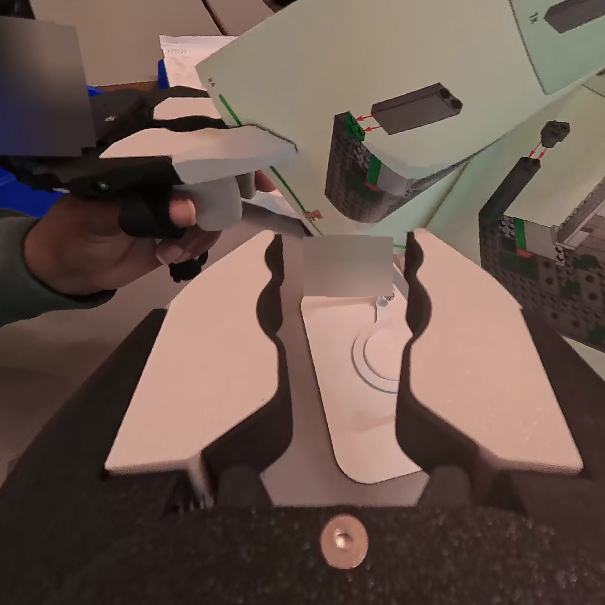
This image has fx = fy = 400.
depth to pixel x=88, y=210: 0.236 m.
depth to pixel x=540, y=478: 0.060 m.
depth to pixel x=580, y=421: 0.066 m.
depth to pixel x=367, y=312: 0.470 m.
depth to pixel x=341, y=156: 0.183 m.
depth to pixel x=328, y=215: 0.218 m.
